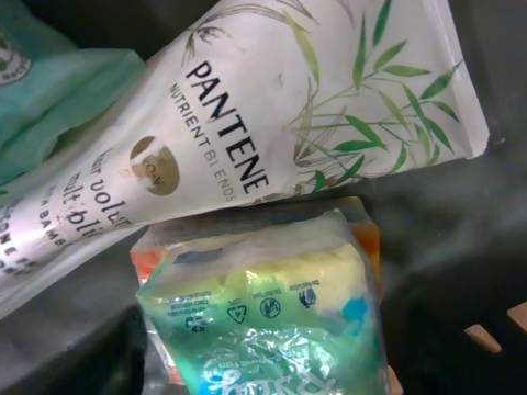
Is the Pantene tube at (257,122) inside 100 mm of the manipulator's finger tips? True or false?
true

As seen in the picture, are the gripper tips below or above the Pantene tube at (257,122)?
Below.

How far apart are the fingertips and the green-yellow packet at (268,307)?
2.4 cm.

